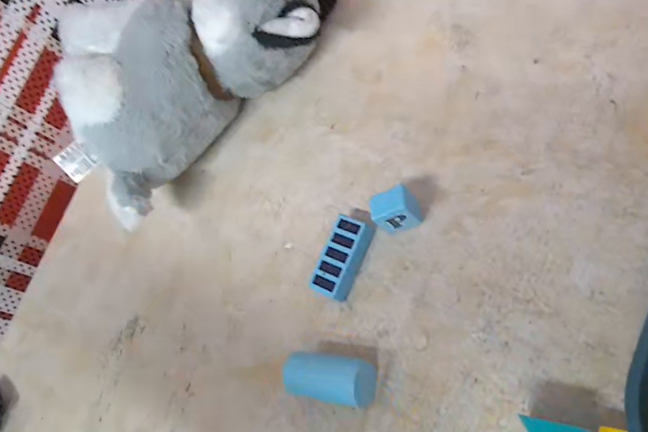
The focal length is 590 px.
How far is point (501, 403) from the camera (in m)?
0.365
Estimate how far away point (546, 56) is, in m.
0.428
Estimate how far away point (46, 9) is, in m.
0.640
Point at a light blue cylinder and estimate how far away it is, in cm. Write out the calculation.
Position in the image: (335, 380)
Opposite edges: (283, 369), (375, 387)
Apparent size = sqrt((375 - 283)^2 + (387 - 369)^2) = 94 px
True size: about 6.5 cm
Distance from the camera = focal length * true size / apparent size = 590 * 6.5 / 94 = 40.8 cm
